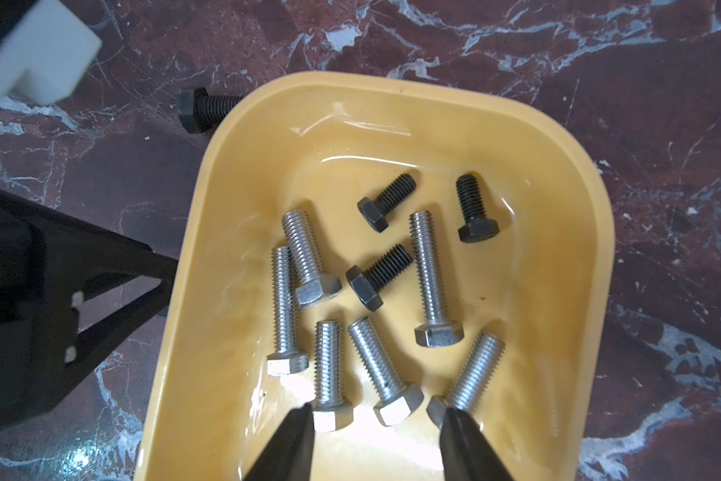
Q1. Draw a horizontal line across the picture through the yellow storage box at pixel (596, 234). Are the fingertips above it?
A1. no

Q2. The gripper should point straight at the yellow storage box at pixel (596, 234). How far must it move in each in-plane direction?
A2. right: 0.077 m; up: 0.030 m

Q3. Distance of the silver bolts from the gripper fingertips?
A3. 0.094 m

